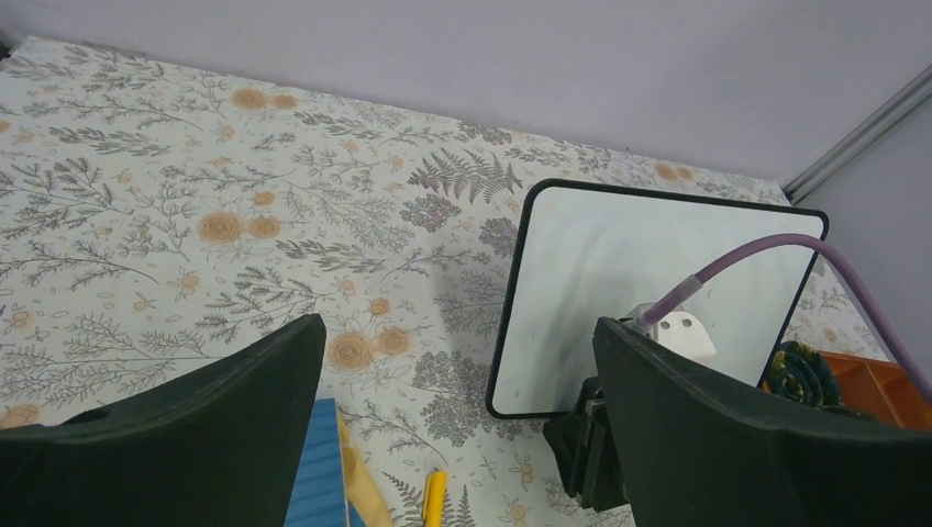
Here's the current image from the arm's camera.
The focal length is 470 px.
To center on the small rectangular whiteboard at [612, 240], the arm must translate right.
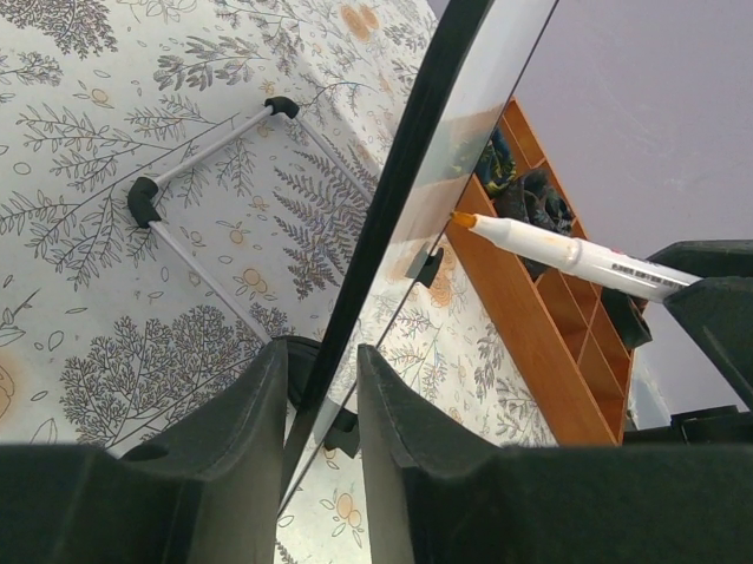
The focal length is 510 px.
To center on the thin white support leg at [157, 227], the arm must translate left.
